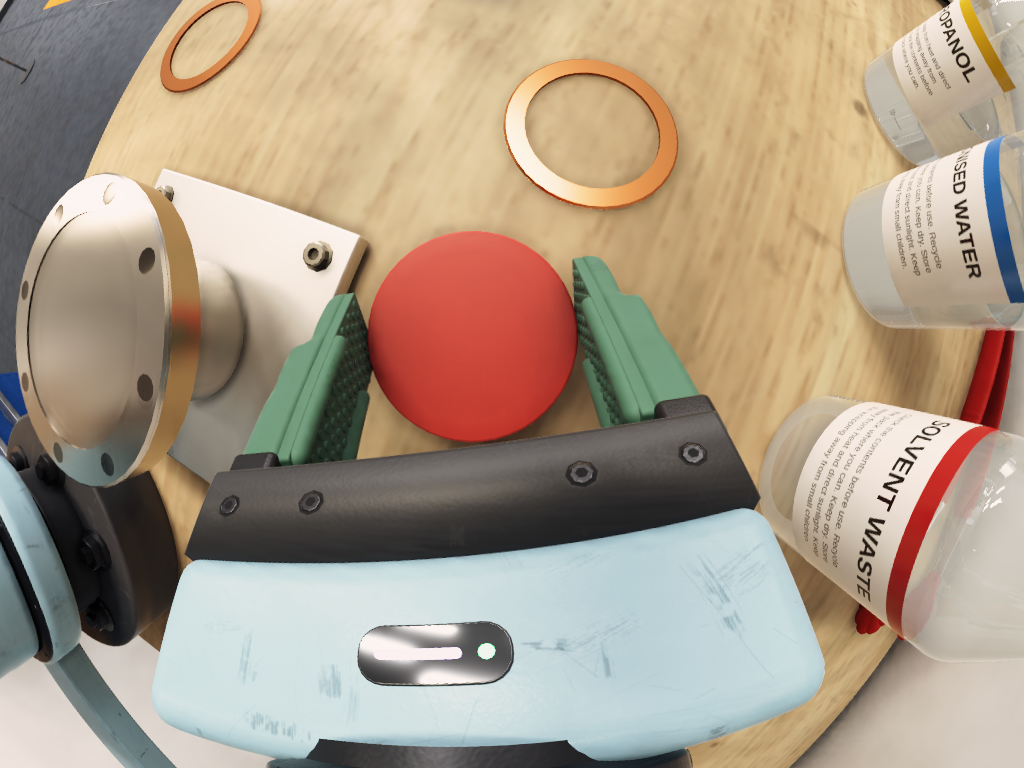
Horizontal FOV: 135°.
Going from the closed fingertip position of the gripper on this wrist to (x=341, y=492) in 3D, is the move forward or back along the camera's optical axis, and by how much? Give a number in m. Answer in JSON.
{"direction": "back", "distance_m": 0.086}

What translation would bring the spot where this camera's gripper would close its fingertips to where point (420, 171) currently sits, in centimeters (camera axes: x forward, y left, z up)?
(2.5, 2.5, 6.8)

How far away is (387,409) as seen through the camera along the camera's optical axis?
0.611 feet

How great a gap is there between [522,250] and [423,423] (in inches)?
2.72

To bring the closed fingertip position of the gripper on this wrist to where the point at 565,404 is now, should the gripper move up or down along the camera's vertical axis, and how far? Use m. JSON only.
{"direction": "down", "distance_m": 0.036}

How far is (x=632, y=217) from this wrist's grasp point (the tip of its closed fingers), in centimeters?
8.8

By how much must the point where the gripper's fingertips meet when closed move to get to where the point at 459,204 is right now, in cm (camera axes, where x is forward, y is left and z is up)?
(2.7, 0.7, 5.1)

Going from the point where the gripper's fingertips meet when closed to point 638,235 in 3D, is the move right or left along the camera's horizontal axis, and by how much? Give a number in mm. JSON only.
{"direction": "right", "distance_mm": 71}

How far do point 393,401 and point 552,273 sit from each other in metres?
0.071

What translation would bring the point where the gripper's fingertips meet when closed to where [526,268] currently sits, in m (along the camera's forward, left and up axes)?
(-0.006, -0.021, 0.012)

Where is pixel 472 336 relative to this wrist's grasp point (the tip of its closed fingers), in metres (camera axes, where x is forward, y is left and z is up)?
(-0.004, -0.002, -0.011)

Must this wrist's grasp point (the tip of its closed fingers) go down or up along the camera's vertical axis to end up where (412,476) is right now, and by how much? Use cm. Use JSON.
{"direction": "down", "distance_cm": 4.1}

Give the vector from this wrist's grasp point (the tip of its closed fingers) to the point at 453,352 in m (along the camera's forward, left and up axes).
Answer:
(-0.003, 0.004, -0.016)

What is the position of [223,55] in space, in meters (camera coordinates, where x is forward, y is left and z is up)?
(0.165, 0.173, 0.197)

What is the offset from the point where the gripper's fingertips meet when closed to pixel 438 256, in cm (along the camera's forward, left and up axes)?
(-0.6, 1.0, 1.7)

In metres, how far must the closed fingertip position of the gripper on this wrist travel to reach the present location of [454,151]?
0.082

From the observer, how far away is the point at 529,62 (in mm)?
169

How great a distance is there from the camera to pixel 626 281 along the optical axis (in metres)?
0.181

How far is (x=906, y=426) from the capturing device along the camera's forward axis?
112 millimetres

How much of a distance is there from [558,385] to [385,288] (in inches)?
2.72
